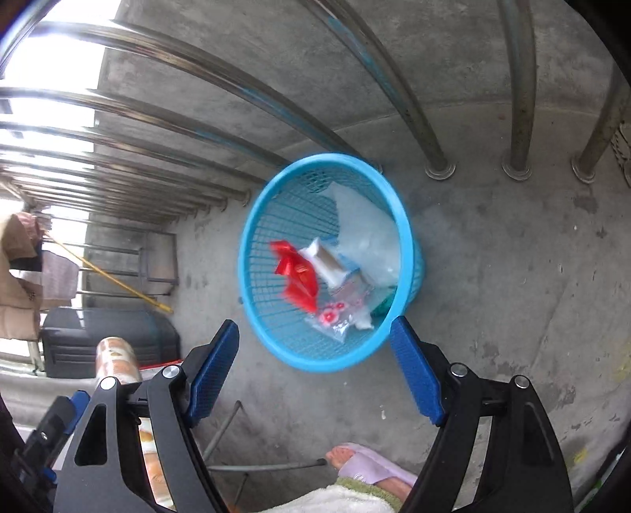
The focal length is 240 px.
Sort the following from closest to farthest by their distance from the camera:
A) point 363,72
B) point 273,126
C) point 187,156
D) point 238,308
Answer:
point 363,72
point 187,156
point 273,126
point 238,308

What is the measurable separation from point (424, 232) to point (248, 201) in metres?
0.545

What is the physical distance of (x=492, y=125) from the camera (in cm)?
29.1

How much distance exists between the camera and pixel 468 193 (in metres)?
0.330

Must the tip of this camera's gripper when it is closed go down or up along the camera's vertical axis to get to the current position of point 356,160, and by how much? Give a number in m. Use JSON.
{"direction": "up", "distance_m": 0.135}

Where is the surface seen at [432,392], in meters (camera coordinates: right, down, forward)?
(0.039, 0.043, 0.064)

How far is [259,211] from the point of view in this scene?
0.345 meters

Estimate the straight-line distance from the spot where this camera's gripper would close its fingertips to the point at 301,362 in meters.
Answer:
0.147

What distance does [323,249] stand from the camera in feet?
1.009

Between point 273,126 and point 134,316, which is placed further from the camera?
point 134,316

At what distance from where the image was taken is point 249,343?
0.671 meters

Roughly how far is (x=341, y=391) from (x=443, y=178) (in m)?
0.457

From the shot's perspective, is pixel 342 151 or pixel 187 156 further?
pixel 187 156

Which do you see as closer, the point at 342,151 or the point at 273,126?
the point at 342,151

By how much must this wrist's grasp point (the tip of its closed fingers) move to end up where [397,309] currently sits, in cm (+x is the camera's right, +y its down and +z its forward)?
(7.1, 0.7, 7.1)

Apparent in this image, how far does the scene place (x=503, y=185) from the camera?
289mm

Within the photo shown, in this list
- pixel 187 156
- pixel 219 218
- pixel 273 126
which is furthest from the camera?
pixel 219 218

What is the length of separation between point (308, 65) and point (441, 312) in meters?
0.466

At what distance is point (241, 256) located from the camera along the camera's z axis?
35.2cm

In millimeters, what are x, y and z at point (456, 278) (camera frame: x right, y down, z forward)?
(225, 28, 337)

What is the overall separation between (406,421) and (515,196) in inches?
17.03

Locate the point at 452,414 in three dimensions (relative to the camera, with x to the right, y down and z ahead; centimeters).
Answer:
(3.9, 4.3, 5.0)

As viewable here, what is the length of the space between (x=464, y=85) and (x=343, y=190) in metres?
0.300

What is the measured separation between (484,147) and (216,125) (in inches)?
23.38

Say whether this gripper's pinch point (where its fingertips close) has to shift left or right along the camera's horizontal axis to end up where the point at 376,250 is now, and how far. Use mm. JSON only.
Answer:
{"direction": "right", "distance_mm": 88}

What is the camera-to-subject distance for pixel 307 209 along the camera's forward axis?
1.241 feet

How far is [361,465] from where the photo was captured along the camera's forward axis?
0.357m
